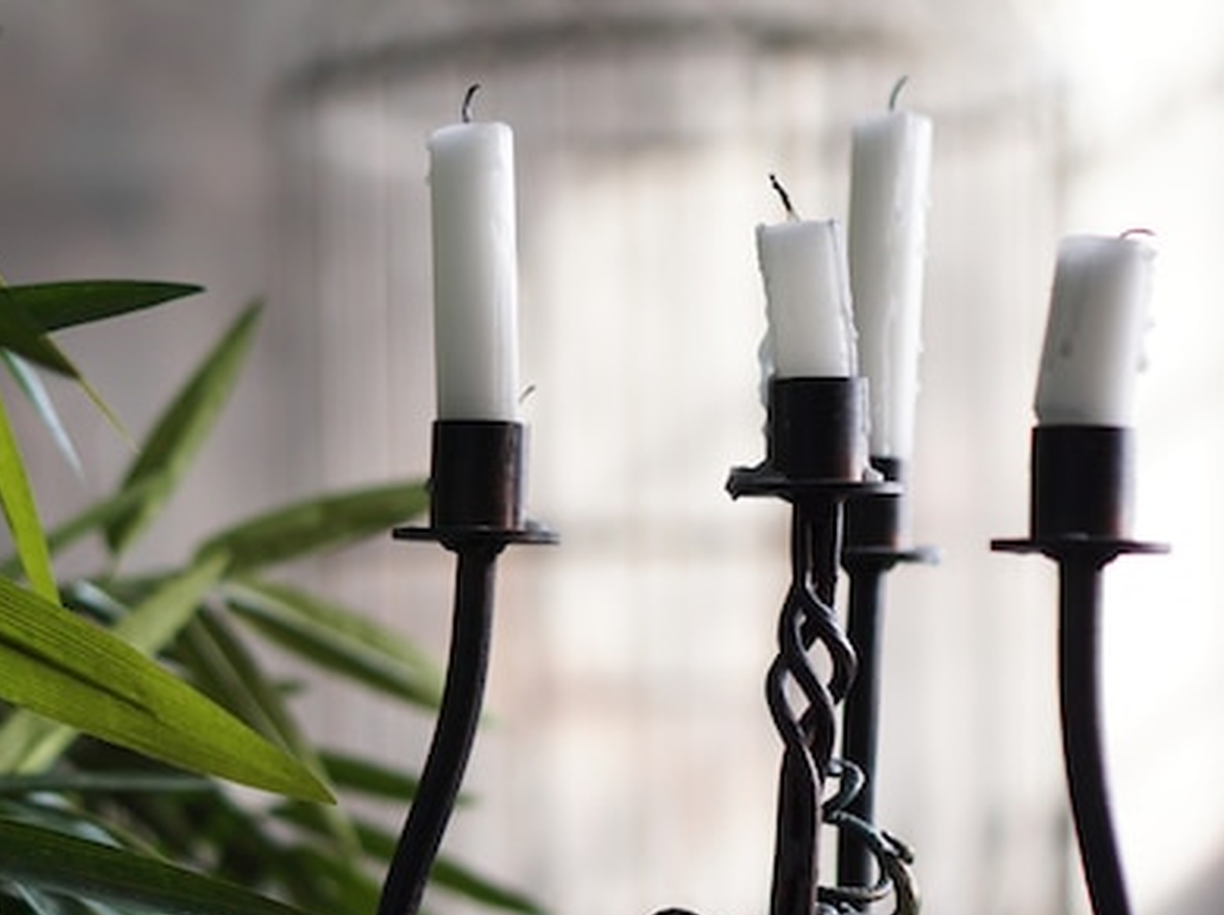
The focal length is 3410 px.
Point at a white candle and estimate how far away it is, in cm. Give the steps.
Location: (888, 268)
Edges: (888, 114), (888, 454)
Size in pixels = 454 - 114 = 340 px
Physical size: about 9.3 cm
Depth = focal length * physical size / size in pixels = 3410 * 9.3 / 340 = 93.3 cm
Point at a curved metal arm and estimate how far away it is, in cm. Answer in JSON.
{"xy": [1099, 897], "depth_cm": 81.0}
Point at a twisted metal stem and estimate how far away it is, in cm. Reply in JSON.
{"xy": [807, 715], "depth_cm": 87.9}
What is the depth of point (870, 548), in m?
1.002
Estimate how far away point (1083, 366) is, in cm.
80.6
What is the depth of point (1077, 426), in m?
0.810
